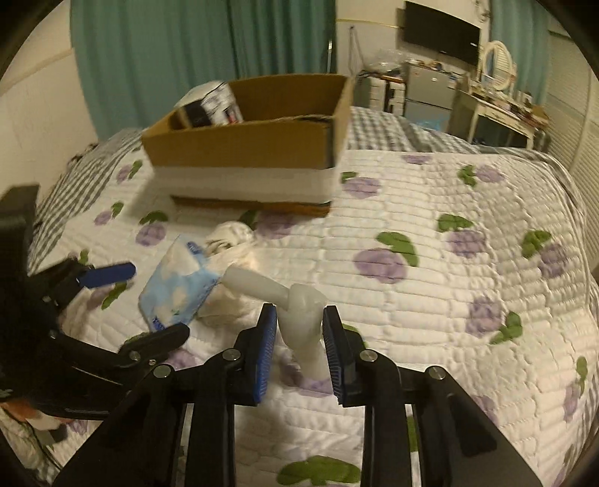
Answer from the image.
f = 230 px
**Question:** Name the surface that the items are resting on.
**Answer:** A quilted floral bedspread

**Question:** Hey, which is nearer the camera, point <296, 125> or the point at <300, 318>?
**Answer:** The point at <300, 318> is closer to the camera.

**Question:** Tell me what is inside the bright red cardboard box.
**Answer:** The cardboard box is brown rather than red, and a black and white package is sticking out of it.

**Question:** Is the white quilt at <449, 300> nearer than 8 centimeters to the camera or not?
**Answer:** nope

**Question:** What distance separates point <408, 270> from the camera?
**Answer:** 19.4 centimeters, roughly.

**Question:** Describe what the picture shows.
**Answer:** Black gripper jaws are around a whitish object above a floral quilt, with a blue and white packet, a cardboard box and another black gripper nearby, and a room with curtains and furniture behind.

